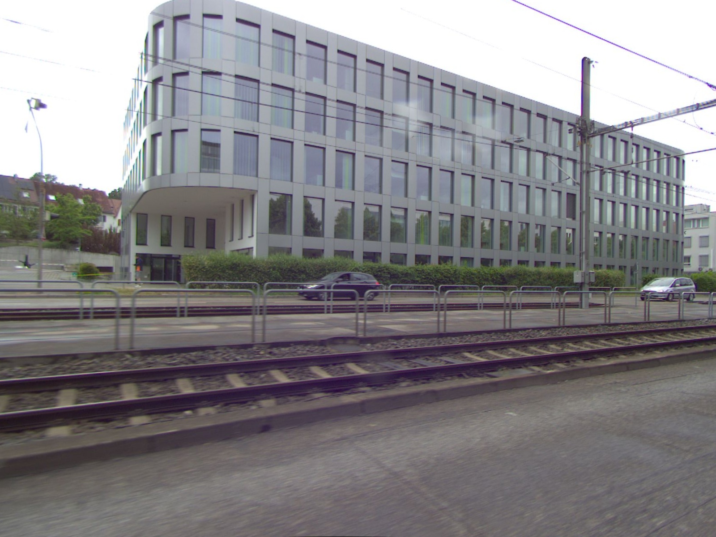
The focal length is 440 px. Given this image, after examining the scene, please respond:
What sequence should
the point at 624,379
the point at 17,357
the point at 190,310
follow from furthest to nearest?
the point at 190,310 > the point at 624,379 > the point at 17,357

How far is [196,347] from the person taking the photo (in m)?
7.17

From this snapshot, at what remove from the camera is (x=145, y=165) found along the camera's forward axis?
29060mm

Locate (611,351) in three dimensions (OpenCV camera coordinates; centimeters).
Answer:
(498, 157, 883)

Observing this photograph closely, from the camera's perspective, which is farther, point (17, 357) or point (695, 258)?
point (695, 258)

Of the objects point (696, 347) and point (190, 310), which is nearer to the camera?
point (696, 347)

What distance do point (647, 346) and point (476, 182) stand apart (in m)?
31.8

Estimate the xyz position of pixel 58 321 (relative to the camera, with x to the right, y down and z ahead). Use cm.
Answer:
(-672, 113, 964)

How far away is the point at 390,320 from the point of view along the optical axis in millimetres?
11672

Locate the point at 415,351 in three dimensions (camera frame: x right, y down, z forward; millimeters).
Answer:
(1076, 1496, 8256)

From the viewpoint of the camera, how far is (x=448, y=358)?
8.28 metres

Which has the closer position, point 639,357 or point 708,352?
point 639,357

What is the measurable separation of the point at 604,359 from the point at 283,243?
935 inches

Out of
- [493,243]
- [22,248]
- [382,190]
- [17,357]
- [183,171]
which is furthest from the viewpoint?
[22,248]

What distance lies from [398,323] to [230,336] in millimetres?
4470

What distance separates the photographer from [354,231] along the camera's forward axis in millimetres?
32801

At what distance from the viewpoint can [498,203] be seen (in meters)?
41.2

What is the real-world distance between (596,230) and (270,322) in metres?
49.5

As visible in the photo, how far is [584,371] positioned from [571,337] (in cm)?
441

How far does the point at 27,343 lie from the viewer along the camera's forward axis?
22.6 ft

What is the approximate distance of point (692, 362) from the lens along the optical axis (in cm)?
804

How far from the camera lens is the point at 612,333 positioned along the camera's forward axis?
11.6m

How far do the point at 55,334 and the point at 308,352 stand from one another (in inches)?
181
